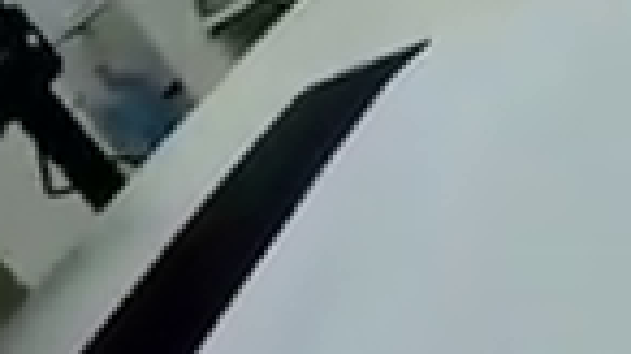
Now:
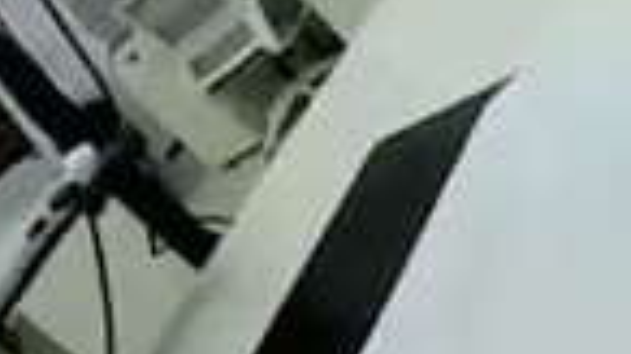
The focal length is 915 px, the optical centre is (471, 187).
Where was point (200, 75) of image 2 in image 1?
[206, 14]
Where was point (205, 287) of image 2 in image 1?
[98, 230]
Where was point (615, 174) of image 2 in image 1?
[568, 169]
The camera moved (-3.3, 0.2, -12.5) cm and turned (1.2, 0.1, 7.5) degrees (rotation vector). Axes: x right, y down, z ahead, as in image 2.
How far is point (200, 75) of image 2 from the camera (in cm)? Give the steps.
Same point in image 1: (206, 14)
Lens distortion: too large to triangulate
Depth ≈ 345.1 cm
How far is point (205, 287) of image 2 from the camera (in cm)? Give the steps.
Same point in image 1: (98, 230)
Lens distortion: too large to triangulate
Depth ≈ 62.7 cm
